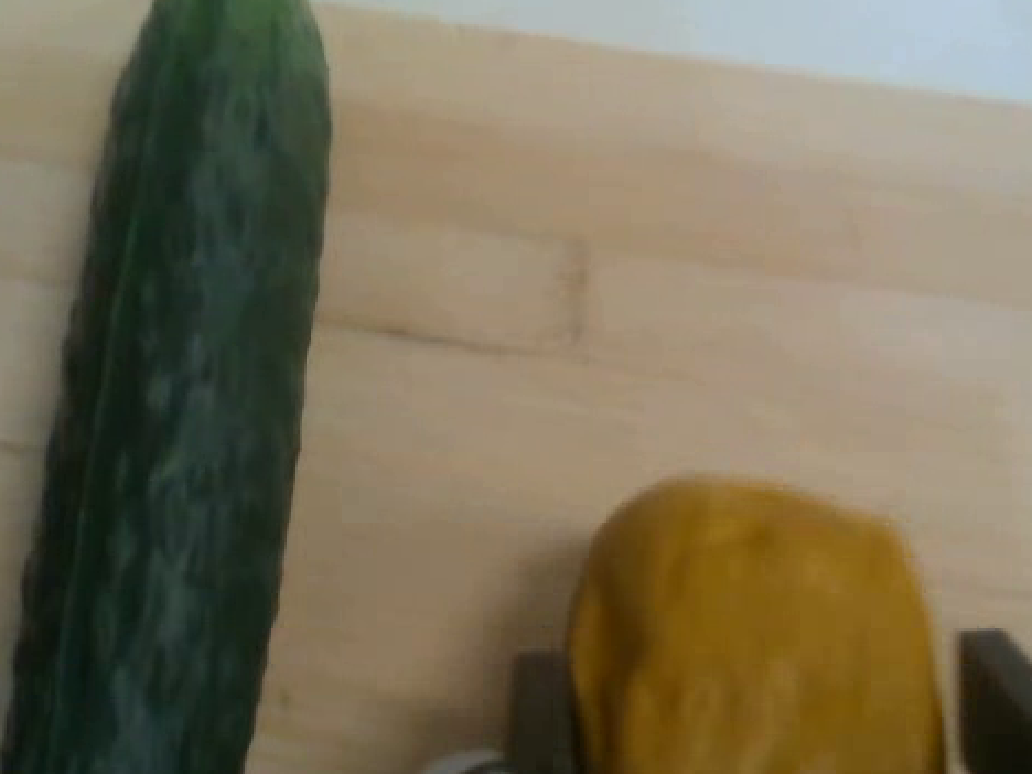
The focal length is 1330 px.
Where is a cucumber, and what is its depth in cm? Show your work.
Pixel: (164, 554)
Opposite edges: (44, 475), (290, 515)
Size in the image = sqrt((290 - 44)^2 + (515 - 475)^2) = 249 px
True size ≈ 3.8 cm
Depth = focal length * true size / size in the image = 1330 * 3.8 / 249 = 20.3 cm
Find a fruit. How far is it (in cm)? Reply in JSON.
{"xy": [761, 600], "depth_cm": 17.1}
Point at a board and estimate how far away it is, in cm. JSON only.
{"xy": [697, 292], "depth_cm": 25.7}
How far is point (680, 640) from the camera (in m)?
0.168
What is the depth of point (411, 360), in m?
0.248
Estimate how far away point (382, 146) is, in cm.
26.1
